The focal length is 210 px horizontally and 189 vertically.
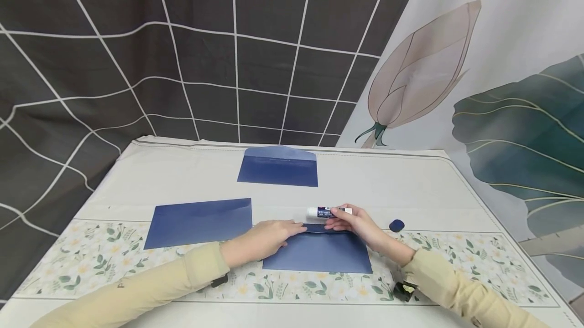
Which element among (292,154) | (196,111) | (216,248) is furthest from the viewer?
(292,154)

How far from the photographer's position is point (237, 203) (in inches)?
20.36

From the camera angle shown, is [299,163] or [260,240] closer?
[260,240]

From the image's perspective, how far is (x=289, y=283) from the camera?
0.405m

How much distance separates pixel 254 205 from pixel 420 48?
1.753ft

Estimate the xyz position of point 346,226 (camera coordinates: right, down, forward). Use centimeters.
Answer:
(12.6, 15.2, 46.8)

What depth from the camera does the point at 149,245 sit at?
0.431m

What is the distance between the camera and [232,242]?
361 mm

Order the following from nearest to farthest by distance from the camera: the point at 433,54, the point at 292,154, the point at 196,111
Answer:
the point at 433,54, the point at 196,111, the point at 292,154

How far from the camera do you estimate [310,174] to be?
606mm

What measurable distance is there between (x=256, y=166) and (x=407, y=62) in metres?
0.466

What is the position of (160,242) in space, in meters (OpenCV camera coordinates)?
(-0.261, 0.176, 0.434)

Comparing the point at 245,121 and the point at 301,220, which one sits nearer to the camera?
the point at 301,220

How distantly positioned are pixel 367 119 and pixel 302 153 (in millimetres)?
216

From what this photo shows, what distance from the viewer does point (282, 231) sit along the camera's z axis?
1.296ft

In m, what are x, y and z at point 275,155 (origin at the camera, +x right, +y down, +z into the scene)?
(-0.040, -0.030, 0.650)

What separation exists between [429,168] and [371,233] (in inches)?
15.47

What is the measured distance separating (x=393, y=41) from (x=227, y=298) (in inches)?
25.29

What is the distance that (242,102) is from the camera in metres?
0.553

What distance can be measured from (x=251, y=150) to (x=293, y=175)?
0.160 metres

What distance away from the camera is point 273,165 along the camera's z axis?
24.46 inches

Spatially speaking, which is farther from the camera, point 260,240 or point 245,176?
point 245,176

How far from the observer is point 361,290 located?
1.327 feet
